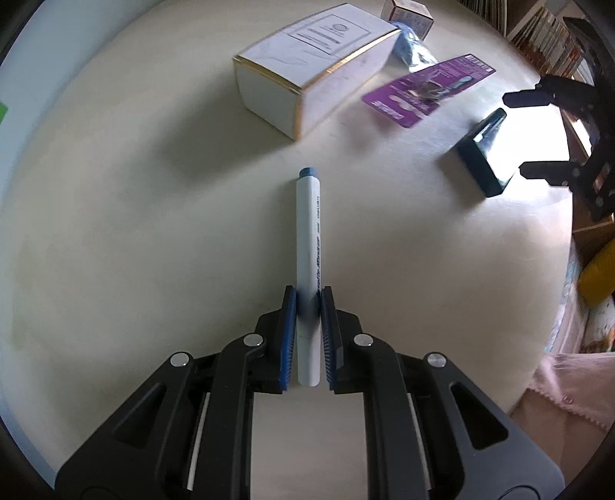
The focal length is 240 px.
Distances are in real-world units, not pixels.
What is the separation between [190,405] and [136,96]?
0.208m

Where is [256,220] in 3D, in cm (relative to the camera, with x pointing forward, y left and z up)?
(12.1, 2.7, 1.1)

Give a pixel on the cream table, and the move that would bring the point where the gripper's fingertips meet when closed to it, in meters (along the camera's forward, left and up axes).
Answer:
(135, 231), offset (-0.017, 0.103, 0.041)

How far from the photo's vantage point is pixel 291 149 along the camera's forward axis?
129 mm

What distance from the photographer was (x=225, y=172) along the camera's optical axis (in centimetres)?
12.3

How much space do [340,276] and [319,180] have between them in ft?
0.173

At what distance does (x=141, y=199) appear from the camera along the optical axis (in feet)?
0.383

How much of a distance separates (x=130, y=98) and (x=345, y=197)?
0.620 ft

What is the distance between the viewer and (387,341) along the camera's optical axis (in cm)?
11.9

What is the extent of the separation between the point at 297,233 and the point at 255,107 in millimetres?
78

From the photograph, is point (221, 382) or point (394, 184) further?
point (394, 184)

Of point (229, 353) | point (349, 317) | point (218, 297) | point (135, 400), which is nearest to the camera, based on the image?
point (135, 400)

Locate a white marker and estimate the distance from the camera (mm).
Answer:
[308, 231], 117 mm

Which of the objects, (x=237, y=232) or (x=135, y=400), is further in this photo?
(x=237, y=232)

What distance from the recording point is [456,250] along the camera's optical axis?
13.0cm

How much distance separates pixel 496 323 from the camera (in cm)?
12.7

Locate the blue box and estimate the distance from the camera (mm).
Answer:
(481, 165), 127 mm

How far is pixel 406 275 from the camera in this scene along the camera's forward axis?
125 mm

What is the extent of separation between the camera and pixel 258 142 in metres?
0.128

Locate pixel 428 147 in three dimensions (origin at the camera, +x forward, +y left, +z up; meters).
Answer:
(0.139, -0.083, 0.064)
